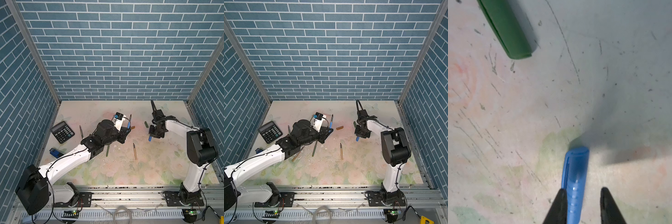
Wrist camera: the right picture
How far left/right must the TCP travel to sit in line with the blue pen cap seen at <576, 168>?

Roughly 0.1 inches left for the blue pen cap seen at <576, 168>.

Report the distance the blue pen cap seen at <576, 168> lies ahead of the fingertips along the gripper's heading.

About 0.6 inches, forward only.

